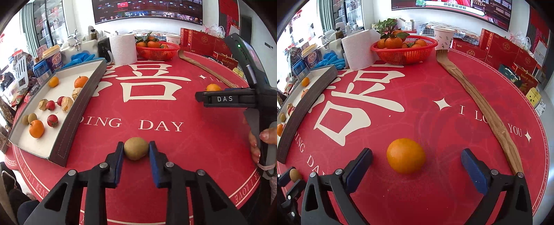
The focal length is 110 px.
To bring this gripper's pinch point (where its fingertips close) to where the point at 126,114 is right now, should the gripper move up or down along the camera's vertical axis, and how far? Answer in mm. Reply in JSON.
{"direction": "up", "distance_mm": 41}

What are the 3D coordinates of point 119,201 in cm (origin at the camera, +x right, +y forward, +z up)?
(-1.8, 8.7, -8.9)

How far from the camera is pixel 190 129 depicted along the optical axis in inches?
5.52

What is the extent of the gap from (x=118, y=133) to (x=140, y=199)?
9.1 cm

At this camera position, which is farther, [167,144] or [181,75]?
[181,75]

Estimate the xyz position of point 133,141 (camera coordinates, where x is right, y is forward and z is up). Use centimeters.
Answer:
(-0.2, 10.9, -2.4)

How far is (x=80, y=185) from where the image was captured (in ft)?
0.205

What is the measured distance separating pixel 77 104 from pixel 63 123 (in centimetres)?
4.5

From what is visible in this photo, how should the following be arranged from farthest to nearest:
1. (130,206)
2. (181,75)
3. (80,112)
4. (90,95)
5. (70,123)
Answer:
(181,75)
(90,95)
(80,112)
(70,123)
(130,206)

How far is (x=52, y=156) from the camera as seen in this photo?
0.292 ft

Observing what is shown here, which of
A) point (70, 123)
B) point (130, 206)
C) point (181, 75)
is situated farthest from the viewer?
point (181, 75)

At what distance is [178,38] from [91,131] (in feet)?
1.610

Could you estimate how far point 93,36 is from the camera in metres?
0.265

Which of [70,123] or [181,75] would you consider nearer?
[70,123]

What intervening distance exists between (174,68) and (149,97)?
0.162 m

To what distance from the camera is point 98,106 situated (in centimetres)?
18.5

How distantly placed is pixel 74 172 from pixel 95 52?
0.372m

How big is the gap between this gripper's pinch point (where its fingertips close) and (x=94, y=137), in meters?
0.060

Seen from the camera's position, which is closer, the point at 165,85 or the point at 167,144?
the point at 167,144

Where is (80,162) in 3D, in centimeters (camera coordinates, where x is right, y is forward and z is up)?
(-7.4, 11.8, -5.9)

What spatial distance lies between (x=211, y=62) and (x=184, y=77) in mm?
288

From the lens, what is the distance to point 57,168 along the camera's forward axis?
109mm

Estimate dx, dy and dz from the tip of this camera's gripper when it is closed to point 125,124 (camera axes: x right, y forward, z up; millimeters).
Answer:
(-16, 23, 25)

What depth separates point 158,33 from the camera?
120.3cm

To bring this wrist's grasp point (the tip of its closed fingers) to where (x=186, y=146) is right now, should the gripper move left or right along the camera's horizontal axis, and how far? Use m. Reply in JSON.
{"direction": "right", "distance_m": 0.065}

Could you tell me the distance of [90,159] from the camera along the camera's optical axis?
0.121m

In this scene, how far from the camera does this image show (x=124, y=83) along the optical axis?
0.228 metres
